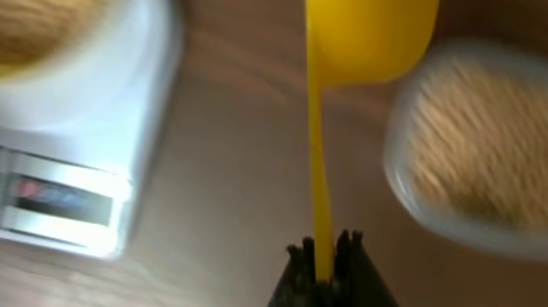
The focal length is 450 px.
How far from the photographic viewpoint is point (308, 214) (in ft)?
1.132

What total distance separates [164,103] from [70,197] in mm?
87

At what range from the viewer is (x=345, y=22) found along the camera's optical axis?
0.101 m

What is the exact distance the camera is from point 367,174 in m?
0.343

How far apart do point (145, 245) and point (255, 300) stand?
9.1 cm

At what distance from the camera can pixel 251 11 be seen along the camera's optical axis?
319mm

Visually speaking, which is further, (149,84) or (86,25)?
(149,84)

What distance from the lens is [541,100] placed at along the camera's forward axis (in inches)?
11.41

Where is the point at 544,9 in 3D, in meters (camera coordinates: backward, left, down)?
(-0.333, -0.216, -0.115)

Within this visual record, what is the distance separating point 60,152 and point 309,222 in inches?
7.00

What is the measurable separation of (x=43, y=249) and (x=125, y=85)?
13.7cm

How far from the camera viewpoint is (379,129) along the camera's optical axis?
338 millimetres

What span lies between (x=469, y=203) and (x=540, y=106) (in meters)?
0.083

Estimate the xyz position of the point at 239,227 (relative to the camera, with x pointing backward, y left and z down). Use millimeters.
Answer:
(-343, 24, 54)

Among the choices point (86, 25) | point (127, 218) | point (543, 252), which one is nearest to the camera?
point (86, 25)

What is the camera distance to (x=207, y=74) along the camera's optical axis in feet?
1.063

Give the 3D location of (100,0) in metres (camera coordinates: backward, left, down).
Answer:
(-0.271, 0.102, -0.091)

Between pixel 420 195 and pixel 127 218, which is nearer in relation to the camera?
pixel 420 195

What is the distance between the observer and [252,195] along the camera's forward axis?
34.0 cm

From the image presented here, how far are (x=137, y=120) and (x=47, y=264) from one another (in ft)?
0.412

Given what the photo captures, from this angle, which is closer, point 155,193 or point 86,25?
point 86,25

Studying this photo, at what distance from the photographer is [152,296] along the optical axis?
1.136ft

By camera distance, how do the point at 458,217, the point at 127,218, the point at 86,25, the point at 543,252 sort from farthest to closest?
the point at 543,252 → the point at 127,218 → the point at 458,217 → the point at 86,25
